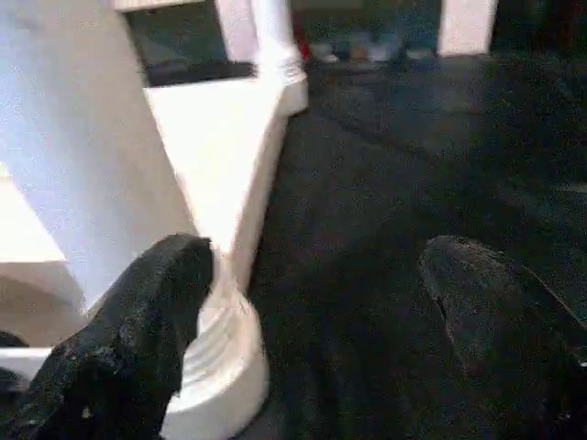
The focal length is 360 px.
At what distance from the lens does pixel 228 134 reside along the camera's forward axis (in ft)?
1.253

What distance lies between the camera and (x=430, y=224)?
23.9 cm

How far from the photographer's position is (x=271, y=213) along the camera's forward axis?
0.276 metres

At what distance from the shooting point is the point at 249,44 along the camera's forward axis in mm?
662

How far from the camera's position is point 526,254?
205 mm

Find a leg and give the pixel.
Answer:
(91, 156)
